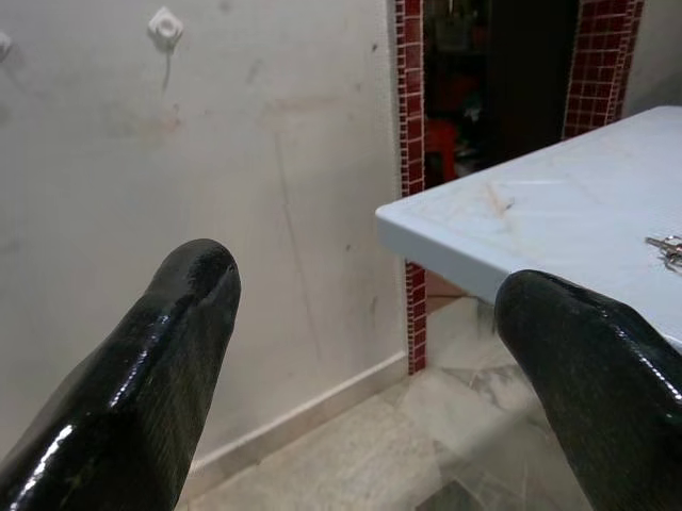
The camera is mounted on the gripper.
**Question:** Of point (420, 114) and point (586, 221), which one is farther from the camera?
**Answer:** point (420, 114)

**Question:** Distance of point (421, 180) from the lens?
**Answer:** 101 centimeters

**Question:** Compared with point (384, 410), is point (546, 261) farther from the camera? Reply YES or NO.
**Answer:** NO

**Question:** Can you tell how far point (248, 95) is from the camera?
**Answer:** 81 centimeters

